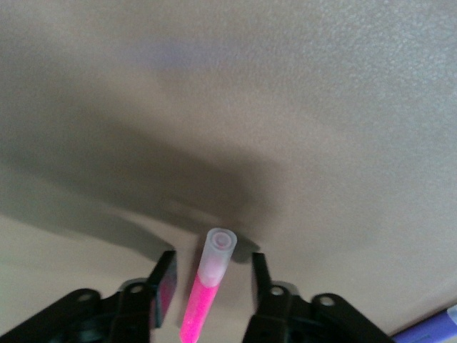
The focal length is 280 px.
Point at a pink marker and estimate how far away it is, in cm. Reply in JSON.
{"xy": [221, 239], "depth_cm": 14.2}
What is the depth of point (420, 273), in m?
0.170
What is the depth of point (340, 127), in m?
0.105
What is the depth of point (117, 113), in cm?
10.2
